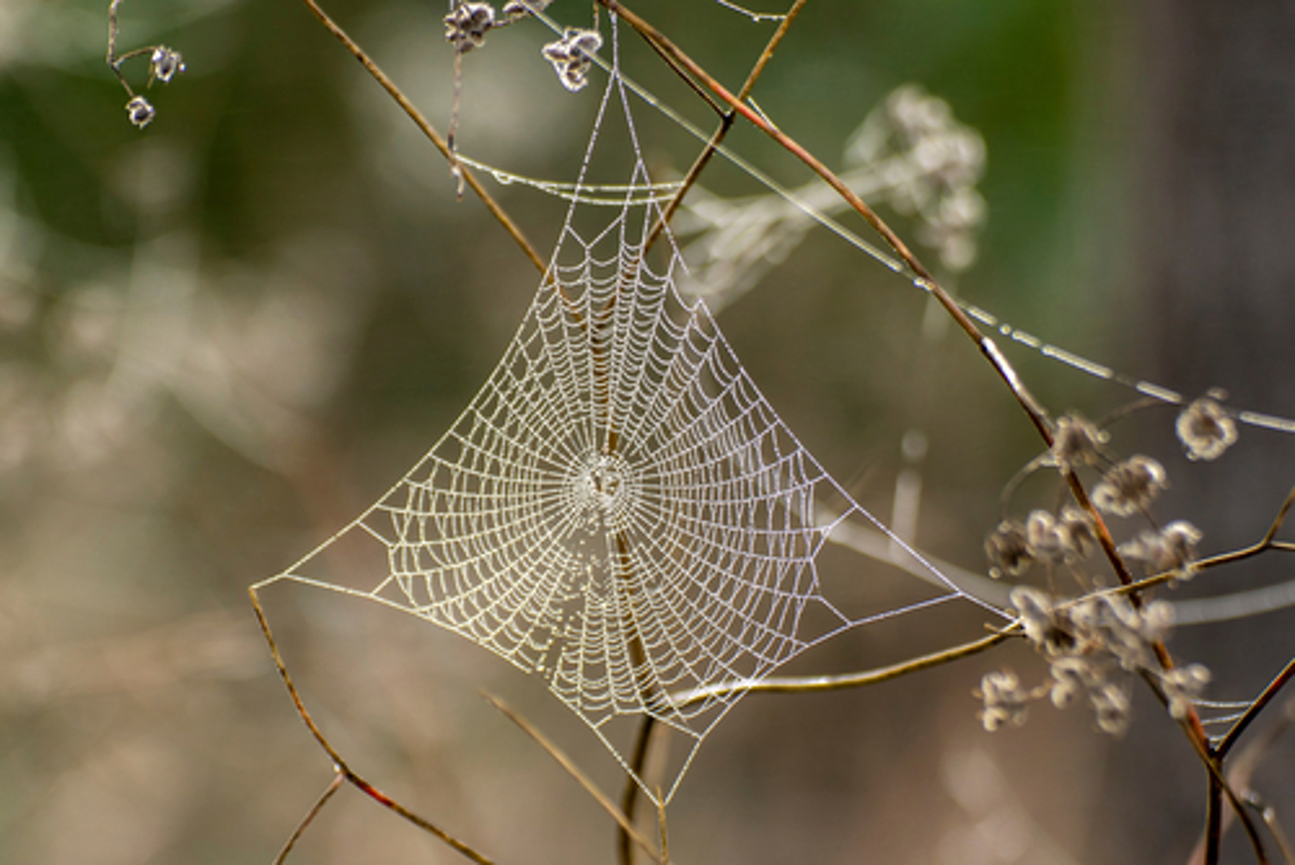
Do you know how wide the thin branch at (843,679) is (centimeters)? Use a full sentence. The true width of the thin branch at (843,679) is 0.4 cm.
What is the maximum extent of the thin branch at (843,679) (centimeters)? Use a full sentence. Measured end to end, the thin branch at (843,679) is approximately 10.1 cm.
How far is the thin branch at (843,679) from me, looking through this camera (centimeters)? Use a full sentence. The distance from the camera to the thin branch at (843,679) is 26.6 cm.
